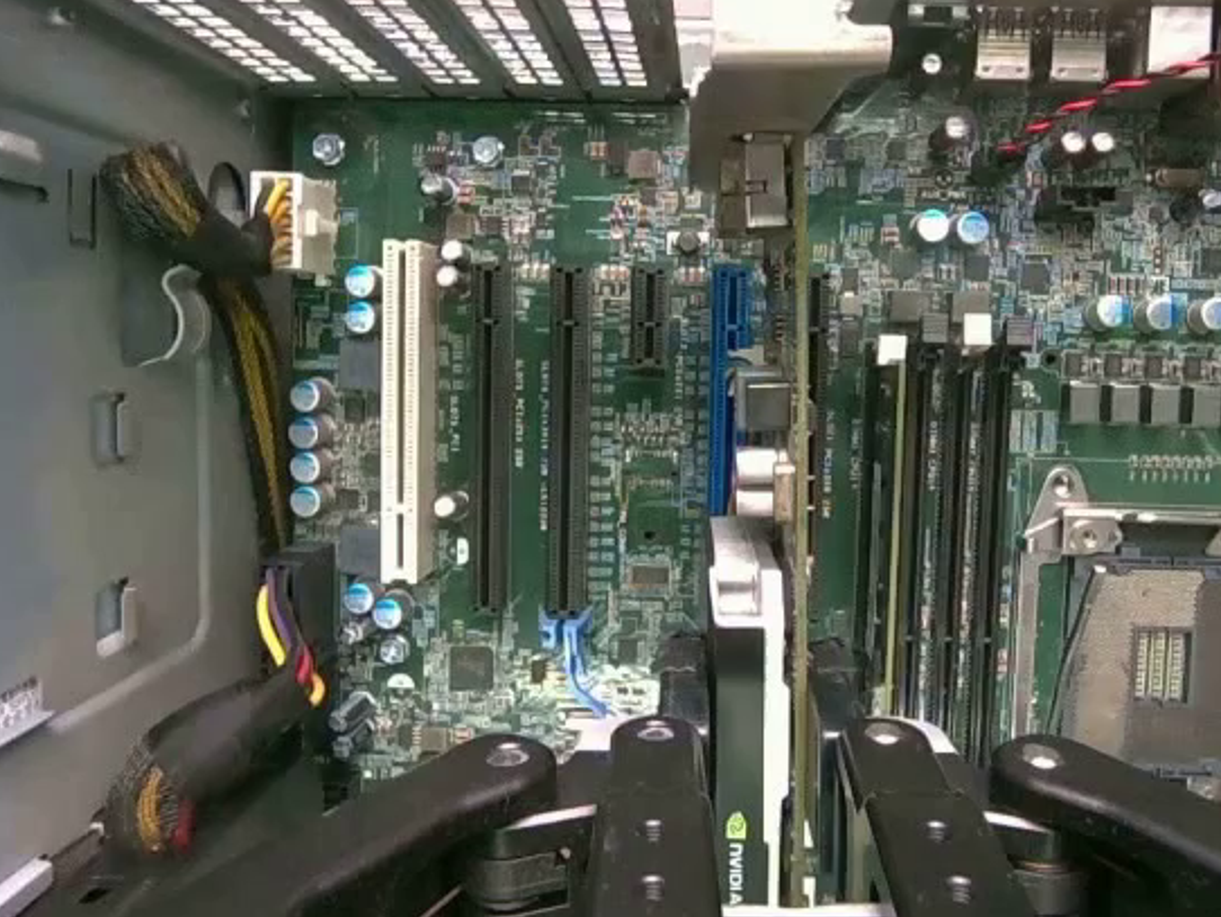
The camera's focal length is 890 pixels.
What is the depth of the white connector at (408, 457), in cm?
22.1
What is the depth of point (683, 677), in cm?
13.6
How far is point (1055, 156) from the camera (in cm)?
22.1
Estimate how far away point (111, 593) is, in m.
0.179
